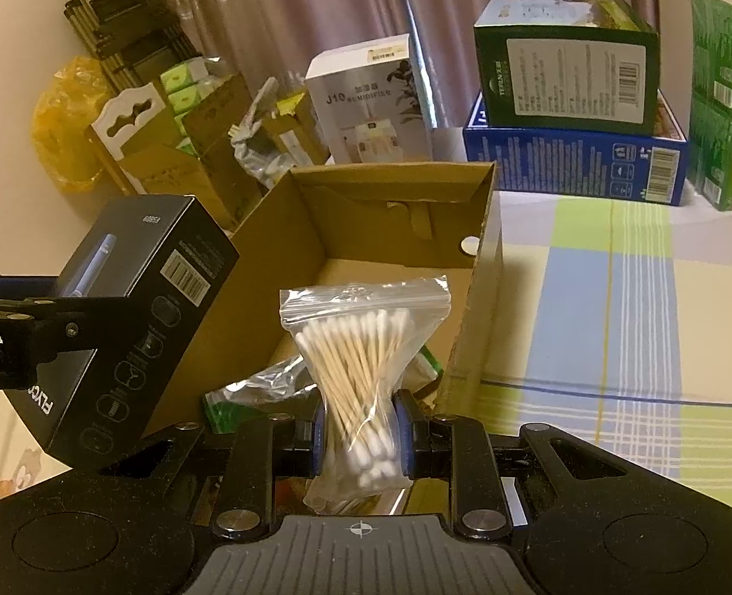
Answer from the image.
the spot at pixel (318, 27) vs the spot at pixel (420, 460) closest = the spot at pixel (420, 460)
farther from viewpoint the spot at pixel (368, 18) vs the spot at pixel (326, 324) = the spot at pixel (368, 18)
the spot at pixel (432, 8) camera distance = 117.5 cm
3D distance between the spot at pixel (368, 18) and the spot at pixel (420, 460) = 158.8 cm
